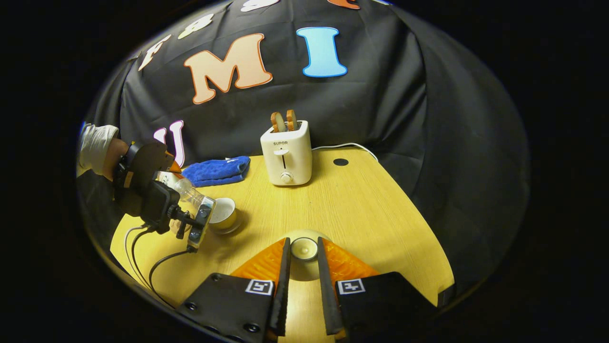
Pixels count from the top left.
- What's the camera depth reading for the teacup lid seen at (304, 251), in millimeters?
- 129 millimeters.
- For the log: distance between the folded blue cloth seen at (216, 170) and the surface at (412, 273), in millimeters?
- ~666 millimeters
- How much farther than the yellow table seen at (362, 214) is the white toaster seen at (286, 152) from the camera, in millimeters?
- Depth difference is 49 millimeters.
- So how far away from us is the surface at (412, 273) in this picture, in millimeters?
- That's 158 millimeters.
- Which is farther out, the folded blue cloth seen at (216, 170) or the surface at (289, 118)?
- The folded blue cloth seen at (216, 170) is further away.
